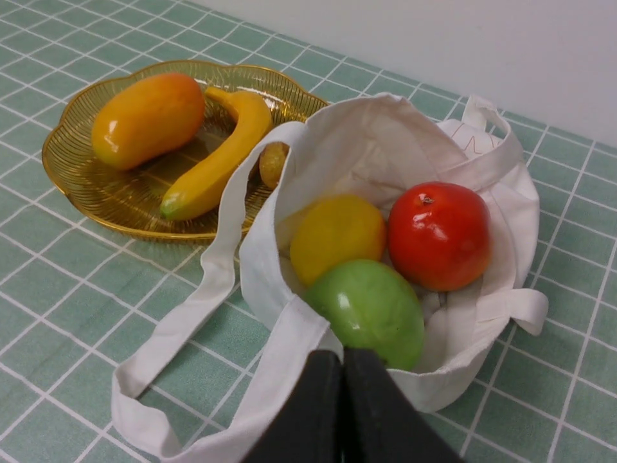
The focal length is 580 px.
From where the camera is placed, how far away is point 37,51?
0.669m

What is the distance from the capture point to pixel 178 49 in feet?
2.277

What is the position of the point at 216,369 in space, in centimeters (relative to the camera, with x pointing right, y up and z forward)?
(-6.1, -9.3, 39.1)

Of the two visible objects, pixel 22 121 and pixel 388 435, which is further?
pixel 22 121

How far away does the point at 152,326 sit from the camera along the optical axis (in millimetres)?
413

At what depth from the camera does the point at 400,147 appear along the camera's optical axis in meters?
0.450

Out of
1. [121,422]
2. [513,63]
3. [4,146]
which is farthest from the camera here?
[513,63]

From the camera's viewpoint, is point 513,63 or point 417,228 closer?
point 417,228

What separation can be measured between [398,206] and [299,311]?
0.494ft

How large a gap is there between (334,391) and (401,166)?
37.4 centimetres

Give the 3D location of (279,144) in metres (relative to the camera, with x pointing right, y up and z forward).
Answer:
(-0.024, 0.073, 0.491)

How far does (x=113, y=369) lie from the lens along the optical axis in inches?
15.24

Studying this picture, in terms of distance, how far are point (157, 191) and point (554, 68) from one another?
40.9cm

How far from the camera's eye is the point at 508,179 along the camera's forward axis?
44.4cm

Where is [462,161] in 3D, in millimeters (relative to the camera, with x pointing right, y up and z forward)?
(116, 53, 438)

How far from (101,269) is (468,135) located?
0.306 meters

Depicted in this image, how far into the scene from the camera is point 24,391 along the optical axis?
1.224ft

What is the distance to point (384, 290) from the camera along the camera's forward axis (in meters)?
0.346

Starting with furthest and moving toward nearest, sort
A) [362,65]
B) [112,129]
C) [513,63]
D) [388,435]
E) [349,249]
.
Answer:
[362,65]
[513,63]
[112,129]
[349,249]
[388,435]

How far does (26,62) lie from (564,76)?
1.873ft

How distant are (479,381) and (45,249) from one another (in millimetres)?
338

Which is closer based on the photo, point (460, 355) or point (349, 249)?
point (460, 355)

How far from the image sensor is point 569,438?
14.54 inches
